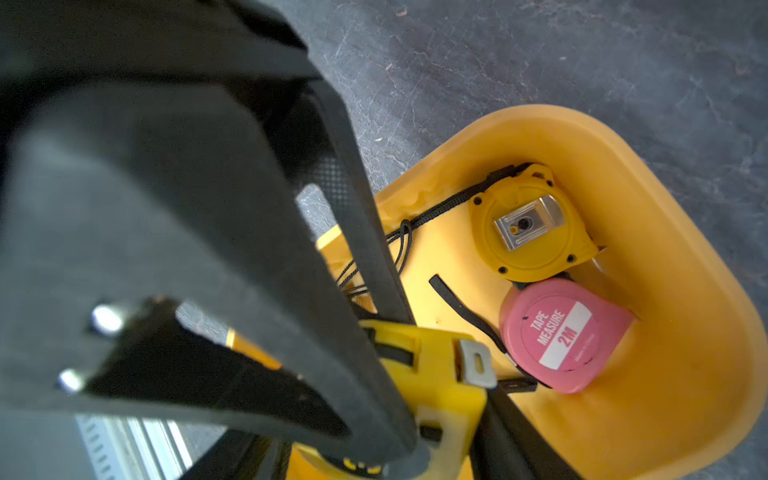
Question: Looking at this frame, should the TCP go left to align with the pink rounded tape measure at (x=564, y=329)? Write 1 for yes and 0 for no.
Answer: 0

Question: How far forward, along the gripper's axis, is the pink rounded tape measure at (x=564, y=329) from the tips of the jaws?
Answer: 5.5 centimeters

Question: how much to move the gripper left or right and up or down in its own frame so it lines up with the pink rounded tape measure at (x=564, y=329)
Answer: 10.8 centimeters right, 3.0 centimeters down

